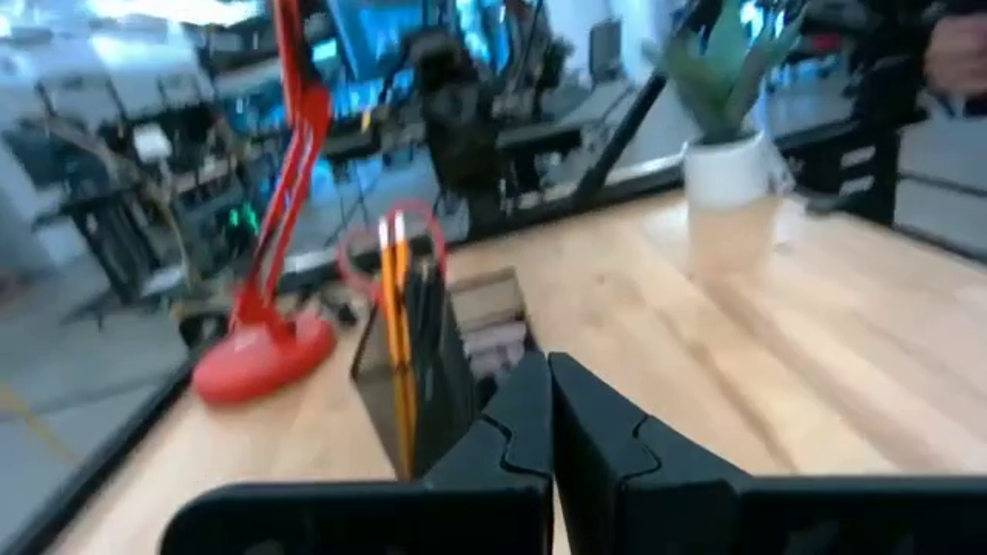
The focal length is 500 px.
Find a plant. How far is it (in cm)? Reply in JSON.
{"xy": [717, 67], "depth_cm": 55.4}
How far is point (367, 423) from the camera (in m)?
0.401
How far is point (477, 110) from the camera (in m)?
0.519
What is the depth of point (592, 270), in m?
0.546
